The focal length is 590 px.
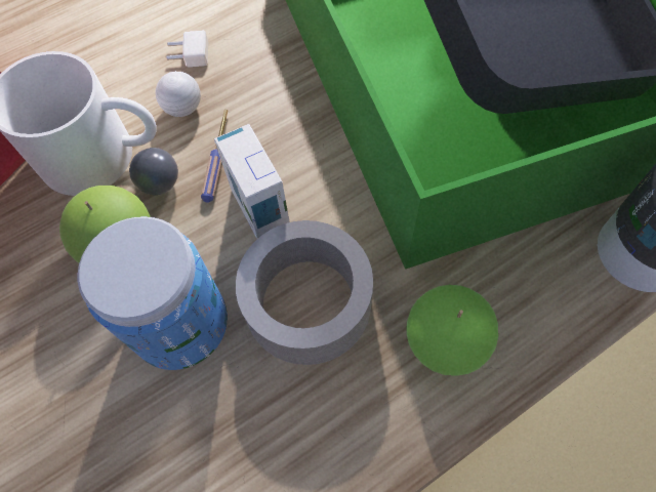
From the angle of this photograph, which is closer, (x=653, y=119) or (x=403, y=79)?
(x=653, y=119)

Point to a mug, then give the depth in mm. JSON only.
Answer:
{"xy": [51, 105], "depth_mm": 556}

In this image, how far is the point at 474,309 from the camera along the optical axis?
1.399 ft

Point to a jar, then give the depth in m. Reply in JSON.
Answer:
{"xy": [153, 292], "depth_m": 0.377}

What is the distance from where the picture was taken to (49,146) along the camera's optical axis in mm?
482

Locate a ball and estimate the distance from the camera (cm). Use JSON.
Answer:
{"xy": [177, 93], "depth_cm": 55.3}

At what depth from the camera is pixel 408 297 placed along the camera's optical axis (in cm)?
49.8

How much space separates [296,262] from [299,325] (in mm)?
56

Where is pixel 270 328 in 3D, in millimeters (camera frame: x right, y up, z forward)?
(-43, -62, 439)

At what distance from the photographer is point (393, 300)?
497 millimetres

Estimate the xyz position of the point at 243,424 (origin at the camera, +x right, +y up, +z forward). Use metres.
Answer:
(-0.065, -0.139, 0.456)

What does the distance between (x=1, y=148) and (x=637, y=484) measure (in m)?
1.23

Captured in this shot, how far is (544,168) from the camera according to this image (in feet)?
1.40

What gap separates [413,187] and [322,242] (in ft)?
0.33

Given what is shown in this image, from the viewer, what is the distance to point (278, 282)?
50.7cm

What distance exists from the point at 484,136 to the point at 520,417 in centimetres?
83.7

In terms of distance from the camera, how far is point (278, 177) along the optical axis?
1.504ft

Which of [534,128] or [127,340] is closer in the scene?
[127,340]

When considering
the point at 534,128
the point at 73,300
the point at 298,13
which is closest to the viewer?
the point at 73,300

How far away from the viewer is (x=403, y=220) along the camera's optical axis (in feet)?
1.52
